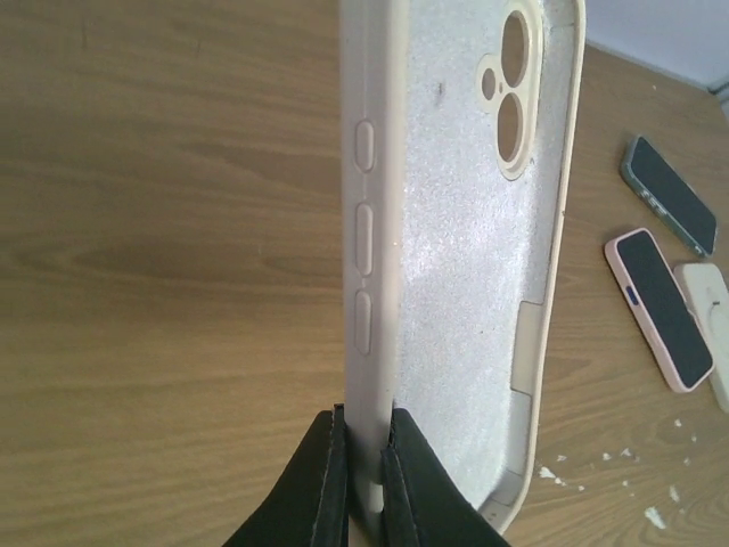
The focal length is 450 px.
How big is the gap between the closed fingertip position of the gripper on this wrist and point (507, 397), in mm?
58

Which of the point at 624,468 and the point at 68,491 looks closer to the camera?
the point at 68,491

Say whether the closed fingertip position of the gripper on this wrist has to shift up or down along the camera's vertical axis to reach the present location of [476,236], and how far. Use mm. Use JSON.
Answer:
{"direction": "up", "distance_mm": 45}

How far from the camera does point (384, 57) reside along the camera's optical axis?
64 millimetres

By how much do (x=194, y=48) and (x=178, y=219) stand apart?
0.123 meters

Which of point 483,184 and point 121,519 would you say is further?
point 121,519

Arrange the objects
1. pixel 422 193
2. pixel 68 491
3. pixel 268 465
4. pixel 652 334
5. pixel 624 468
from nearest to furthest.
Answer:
1. pixel 422 193
2. pixel 68 491
3. pixel 268 465
4. pixel 624 468
5. pixel 652 334

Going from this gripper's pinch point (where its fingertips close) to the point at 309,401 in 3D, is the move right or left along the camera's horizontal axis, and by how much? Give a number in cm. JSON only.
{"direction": "left", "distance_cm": 3.1}

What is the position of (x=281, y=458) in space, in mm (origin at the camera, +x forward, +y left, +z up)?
(237, 43, -96)

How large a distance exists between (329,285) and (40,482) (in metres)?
0.171

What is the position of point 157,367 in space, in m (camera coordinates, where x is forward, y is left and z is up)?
(0.224, 0.103, -0.045)

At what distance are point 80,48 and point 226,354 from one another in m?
0.197

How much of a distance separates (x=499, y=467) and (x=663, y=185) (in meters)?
0.484

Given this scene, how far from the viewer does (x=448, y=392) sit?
0.115 m

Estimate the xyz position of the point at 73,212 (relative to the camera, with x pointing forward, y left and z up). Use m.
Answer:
(0.228, 0.149, 0.034)

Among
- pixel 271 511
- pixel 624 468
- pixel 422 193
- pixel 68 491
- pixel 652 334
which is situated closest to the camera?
pixel 271 511

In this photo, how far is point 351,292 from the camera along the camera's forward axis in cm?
7.5

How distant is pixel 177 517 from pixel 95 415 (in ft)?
0.202

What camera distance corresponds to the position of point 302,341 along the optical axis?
0.262 m

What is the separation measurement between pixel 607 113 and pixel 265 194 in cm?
42.7

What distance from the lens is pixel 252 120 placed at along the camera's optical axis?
29.2 cm

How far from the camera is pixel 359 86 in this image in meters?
0.067

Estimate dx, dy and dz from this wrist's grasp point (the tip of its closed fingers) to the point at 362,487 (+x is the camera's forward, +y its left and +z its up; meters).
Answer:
(-0.015, 0.001, -0.003)

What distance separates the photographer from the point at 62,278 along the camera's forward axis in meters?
0.217

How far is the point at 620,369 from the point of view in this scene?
1.245 feet

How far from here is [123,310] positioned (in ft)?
0.737

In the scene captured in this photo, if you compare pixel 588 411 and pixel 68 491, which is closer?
pixel 68 491
